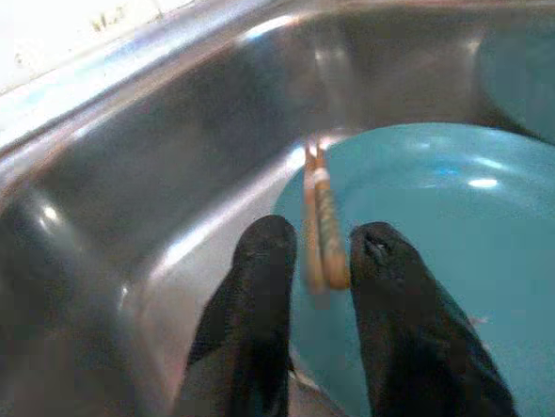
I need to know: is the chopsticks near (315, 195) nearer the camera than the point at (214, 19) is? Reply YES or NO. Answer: YES
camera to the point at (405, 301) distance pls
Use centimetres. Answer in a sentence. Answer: From the lens, the point at (405, 301) is about 6.8 cm away.
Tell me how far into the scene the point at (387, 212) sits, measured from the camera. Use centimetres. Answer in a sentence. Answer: From where the picture was taken, the point at (387, 212) is about 26.3 cm away.
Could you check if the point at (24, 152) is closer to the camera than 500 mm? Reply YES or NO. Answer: YES
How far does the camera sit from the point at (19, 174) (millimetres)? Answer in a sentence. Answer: The camera is separated from the point at (19, 174) by 277 mm.
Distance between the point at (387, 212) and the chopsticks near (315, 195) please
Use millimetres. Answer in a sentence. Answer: The Euclidean distance from the point at (387, 212) to the chopsticks near (315, 195) measures 81 mm.
